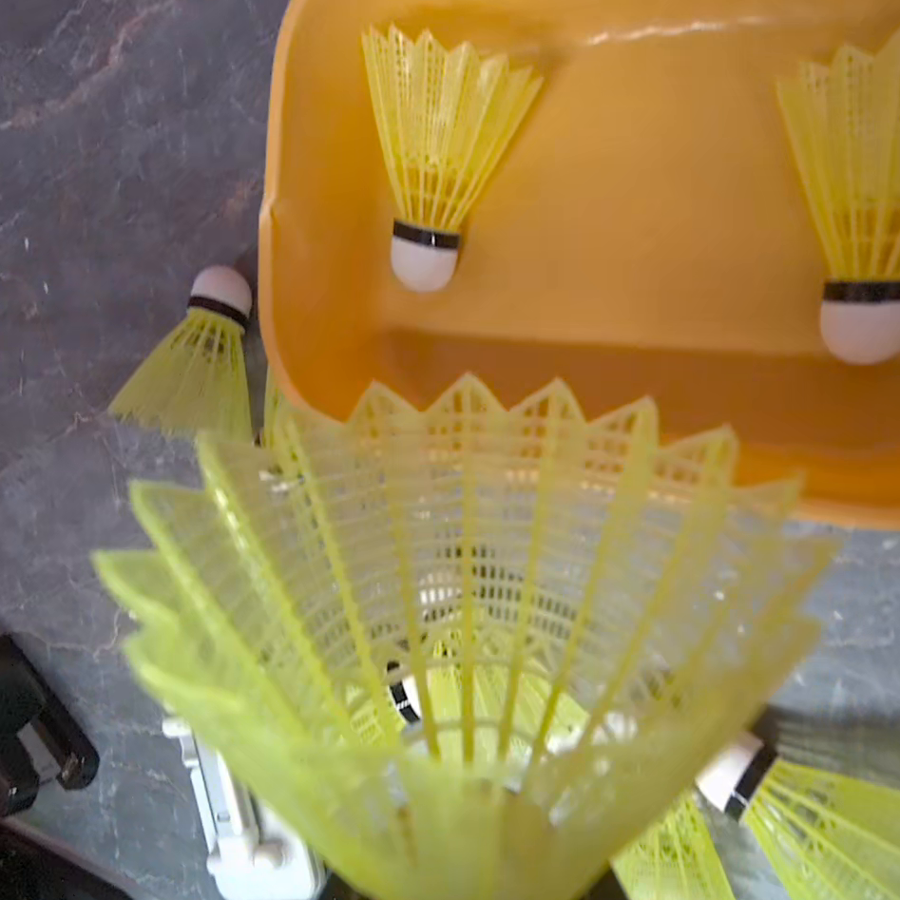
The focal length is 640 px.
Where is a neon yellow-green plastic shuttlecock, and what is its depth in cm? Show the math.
Pixel: (184, 392)
Edge pixels: (179, 433), (192, 289)
Apparent span = sqrt((192 - 179)^2 + (433 - 289)^2) = 145 px
Real span ≈ 6.4 cm
Depth = focal length * real span / apparent span = 640 * 6.4 / 145 = 28.2 cm
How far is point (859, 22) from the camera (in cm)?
20.3
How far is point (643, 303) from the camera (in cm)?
23.7
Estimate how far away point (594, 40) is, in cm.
23.5
